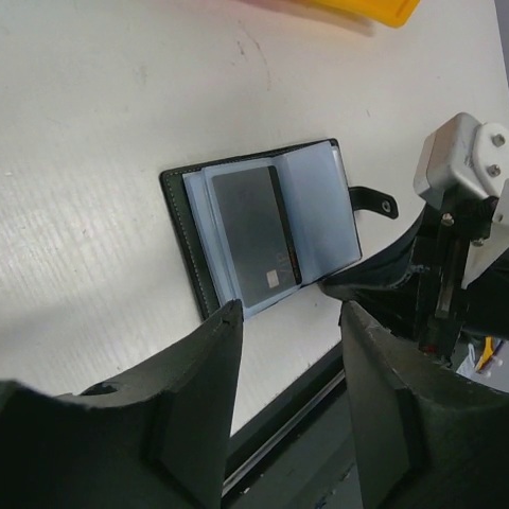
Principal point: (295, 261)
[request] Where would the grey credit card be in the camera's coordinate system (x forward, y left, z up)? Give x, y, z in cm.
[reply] 26.9, 3.0, 4.2
